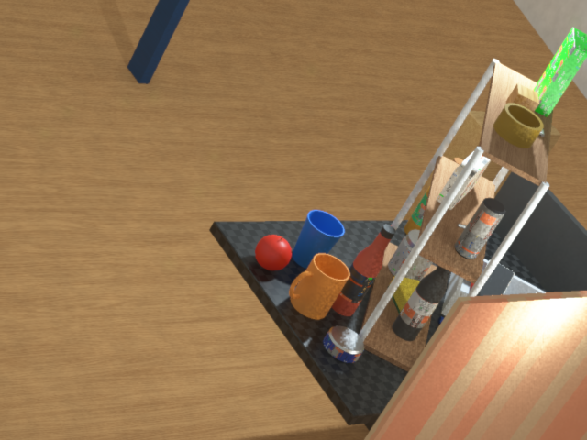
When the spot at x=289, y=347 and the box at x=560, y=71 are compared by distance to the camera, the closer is the box at x=560, y=71.
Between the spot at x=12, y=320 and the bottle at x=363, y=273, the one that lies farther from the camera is the spot at x=12, y=320.
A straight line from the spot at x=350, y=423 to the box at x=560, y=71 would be 0.87 m long.
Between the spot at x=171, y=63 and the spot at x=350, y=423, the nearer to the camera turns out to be the spot at x=350, y=423.
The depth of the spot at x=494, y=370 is 3.37 m.
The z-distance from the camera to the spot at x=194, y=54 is 5.93 m.
